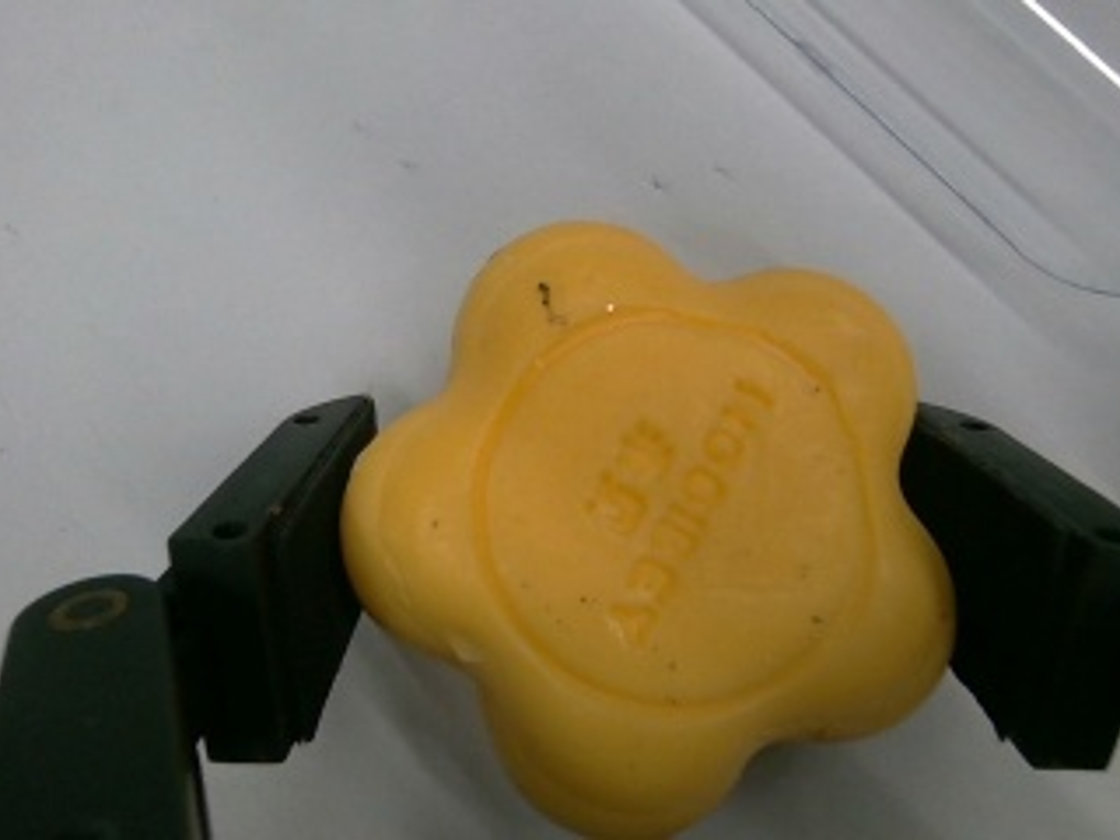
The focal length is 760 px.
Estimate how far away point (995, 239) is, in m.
0.12
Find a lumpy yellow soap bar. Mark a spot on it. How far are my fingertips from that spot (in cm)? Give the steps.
Where the fingertips would meet: pixel (622, 464), depth ≈ 11.2 cm
Lumpy yellow soap bar: pixel (631, 533), depth ≈ 7.3 cm
Forward = object depth - fingertip depth = 7.3 - 11.2 = -3.9 cm
Right of the fingertips ≈ -0.2 cm
Down from the fingertips ≈ 0.4 cm
Distance = sqrt(forward^2 + right^2 + down^2) = sqrt((-3.9)^2 + (-0.2)^2 + 0.4^2) = 3.9 cm
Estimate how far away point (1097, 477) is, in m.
0.11
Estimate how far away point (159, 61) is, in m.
0.12
